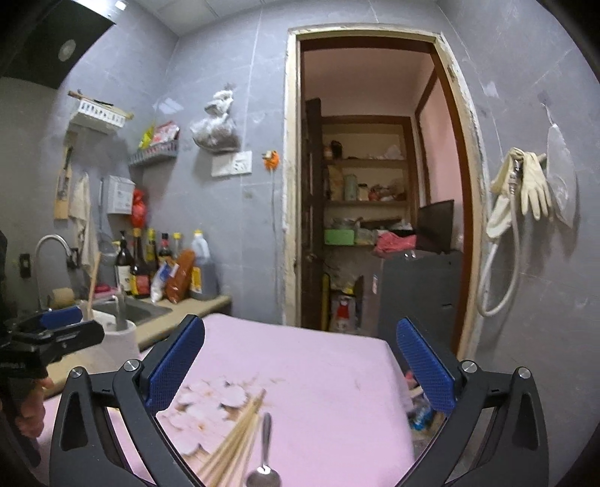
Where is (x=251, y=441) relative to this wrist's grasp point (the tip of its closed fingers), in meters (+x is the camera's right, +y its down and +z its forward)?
(-0.056, 0.194, 0.073)

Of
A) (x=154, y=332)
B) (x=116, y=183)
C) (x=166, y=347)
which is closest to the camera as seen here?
(x=166, y=347)

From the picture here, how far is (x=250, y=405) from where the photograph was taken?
0.273m

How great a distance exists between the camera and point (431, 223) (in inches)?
49.58

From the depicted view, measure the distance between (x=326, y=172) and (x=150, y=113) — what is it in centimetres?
152.6

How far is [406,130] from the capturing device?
5.682 ft

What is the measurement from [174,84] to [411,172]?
189.6 cm

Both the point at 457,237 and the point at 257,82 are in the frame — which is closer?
the point at 257,82

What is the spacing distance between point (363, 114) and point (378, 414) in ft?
7.335

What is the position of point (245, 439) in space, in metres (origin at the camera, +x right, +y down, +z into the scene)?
(-0.063, 0.229, 0.204)

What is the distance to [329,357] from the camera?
1.369 feet

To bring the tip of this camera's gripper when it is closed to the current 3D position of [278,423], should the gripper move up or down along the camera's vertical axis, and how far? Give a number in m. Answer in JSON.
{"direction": "down", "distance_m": 0.191}

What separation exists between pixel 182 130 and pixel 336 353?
3.514ft

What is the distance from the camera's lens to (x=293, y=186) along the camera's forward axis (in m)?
0.789

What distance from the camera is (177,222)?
89.2 centimetres

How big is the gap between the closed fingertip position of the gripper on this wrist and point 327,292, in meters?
1.762

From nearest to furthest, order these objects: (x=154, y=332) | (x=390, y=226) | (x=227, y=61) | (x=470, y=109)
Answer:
(x=154, y=332), (x=470, y=109), (x=227, y=61), (x=390, y=226)

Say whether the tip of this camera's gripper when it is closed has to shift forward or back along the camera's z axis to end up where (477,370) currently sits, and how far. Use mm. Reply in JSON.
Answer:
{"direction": "back", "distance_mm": 74}

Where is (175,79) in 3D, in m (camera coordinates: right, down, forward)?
(-0.675, -0.942, 0.874)

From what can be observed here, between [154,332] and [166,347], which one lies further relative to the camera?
[154,332]

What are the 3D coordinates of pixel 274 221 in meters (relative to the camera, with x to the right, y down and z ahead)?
(-0.080, -0.099, 0.801)

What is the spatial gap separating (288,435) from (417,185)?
2.008 metres

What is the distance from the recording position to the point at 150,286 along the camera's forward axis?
0.751 meters

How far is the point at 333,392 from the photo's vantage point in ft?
1.008

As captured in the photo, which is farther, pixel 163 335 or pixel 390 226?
pixel 390 226

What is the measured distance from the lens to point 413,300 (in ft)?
3.426

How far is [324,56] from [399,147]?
108.2 cm
